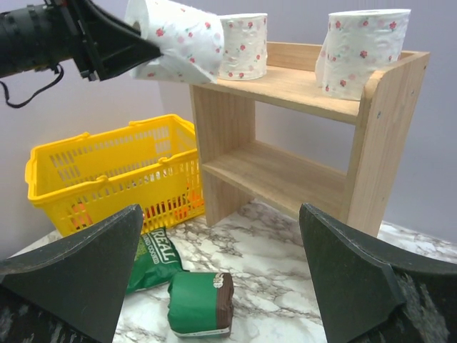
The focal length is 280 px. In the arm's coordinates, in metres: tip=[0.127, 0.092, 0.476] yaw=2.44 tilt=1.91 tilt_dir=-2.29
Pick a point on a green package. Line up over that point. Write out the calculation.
Green package: at (201, 307)
Spot straight below the gripper: below the picture
Offset right in the picture ≈ -0.067 m
Offset up in the picture ≈ 0.196 m
Picture right, in the arm's axes = (cos(yaw), sin(yaw)) = (cos(2.44), sin(2.44)) = (-0.764, 0.645)
Picture up, in the arm's axes = (-sin(yaw), cos(yaw)) = (-0.645, -0.764)
Move = offset right · picture right + offset up · picture up = -0.067 · (-0.764, 0.645) + 0.196 · (-0.645, -0.764) = (-0.075, -0.193) m
Target = tip + move = (0.127, 0.092) + (-0.075, -0.193) = (0.052, -0.101) m
Distance to move = √((-0.075)² + (-0.193)²) = 0.207 m
Lined up before moving (within 0.02 m)? 0.207 ≥ 0.02, so no
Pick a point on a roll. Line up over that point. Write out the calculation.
Roll: at (364, 41)
Spot straight below the gripper: below the picture
Offset right in the picture ≈ 0.192 m
Offset up in the picture ≈ 0.296 m
Picture right, in the arm's axes = (cos(yaw), sin(yaw)) = (cos(2.44), sin(2.44)) = (-0.764, 0.645)
Picture up, in the arm's axes = (-sin(yaw), cos(yaw)) = (-0.645, -0.764)
Move = offset right · picture right + offset up · picture up = 0.192 · (-0.764, 0.645) + 0.296 · (-0.645, -0.764) = (-0.338, -0.102) m
Target = tip + move = (0.127, 0.092) + (-0.338, -0.102) = (-0.211, -0.010) m
Distance to move = √((-0.338)² + (-0.102)²) = 0.353 m
Lined up before moving (within 0.02 m)? 0.353 ≥ 0.02, so no
